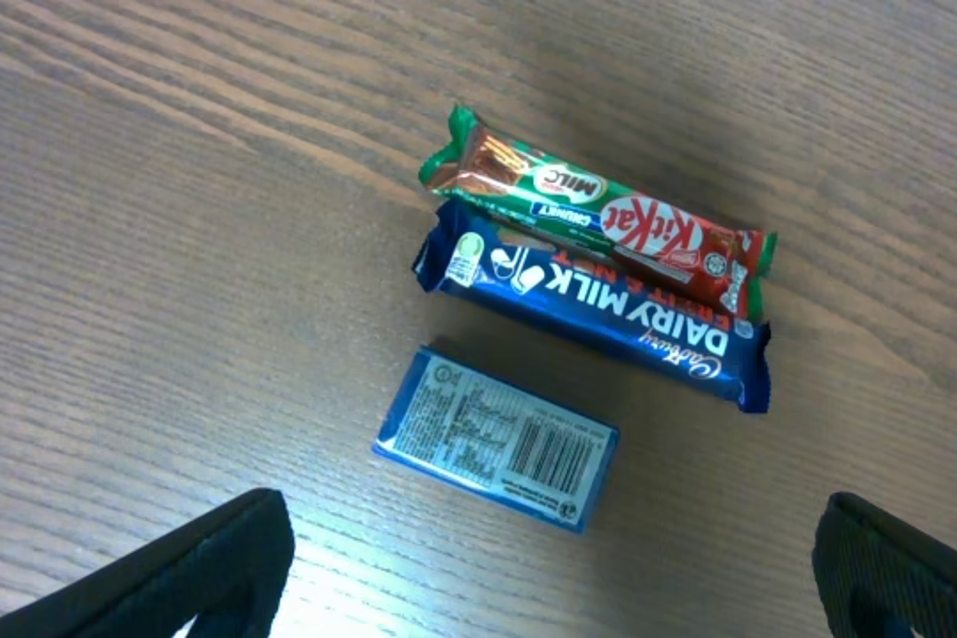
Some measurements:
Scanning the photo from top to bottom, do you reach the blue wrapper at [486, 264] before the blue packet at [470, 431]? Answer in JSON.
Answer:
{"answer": "yes"}
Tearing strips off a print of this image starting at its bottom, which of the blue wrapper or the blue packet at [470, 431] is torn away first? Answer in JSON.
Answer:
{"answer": "the blue packet"}
